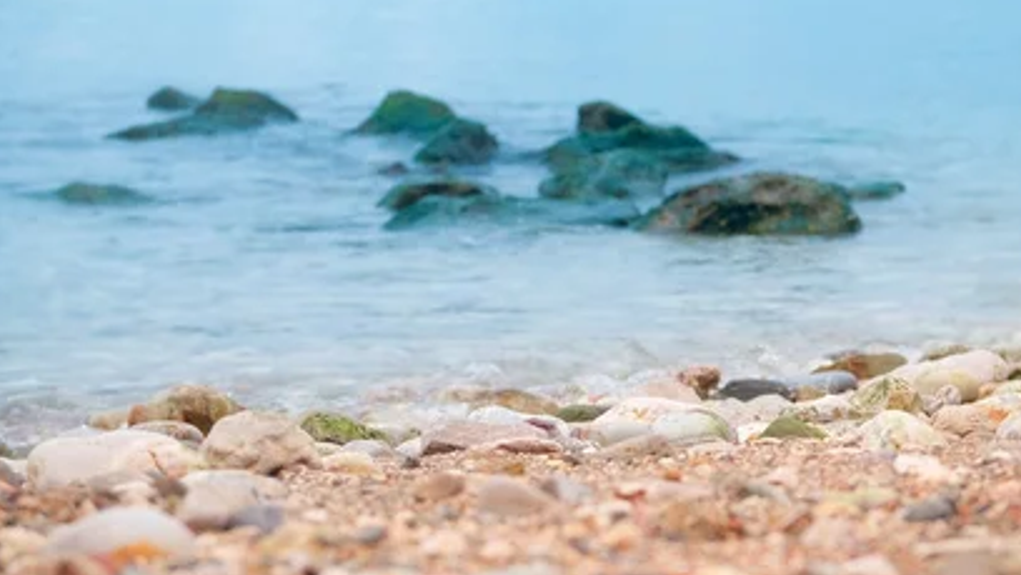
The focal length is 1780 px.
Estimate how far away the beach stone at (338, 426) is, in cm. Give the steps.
Edges: (300, 422), (387, 437)
True size ≈ 33.4 cm
Size in the image = √((387 − 300)² + (437 − 422)²) = 88 px
Distance = focal length × true size ÷ size in the image = 1780 × 33.4 ÷ 88 = 675.6 cm
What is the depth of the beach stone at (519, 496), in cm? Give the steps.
Edges: (474, 499), (553, 499)
True size ≈ 19.0 cm
Size in the image = 553 − 474 = 79 px
Distance = focal length × true size ÷ size in the image = 1780 × 19.0 ÷ 79 = 428.1 cm
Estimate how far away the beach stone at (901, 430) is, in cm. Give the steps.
Edges: (857, 434), (944, 435)
True size ≈ 27.6 cm
Size in the image = √((944 − 857)² + (435 − 434)²) = 87 px
Distance = focal length × true size ÷ size in the image = 1780 × 27.6 ÷ 87 = 564.7 cm
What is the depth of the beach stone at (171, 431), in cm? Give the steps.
Edges: (132, 426), (200, 444)
True size ≈ 25.9 cm
Size in the image = √((200 − 132)² + (444 − 426)²) = 70 px
Distance = focal length × true size ÷ size in the image = 1780 × 25.9 ÷ 70 = 658.6 cm
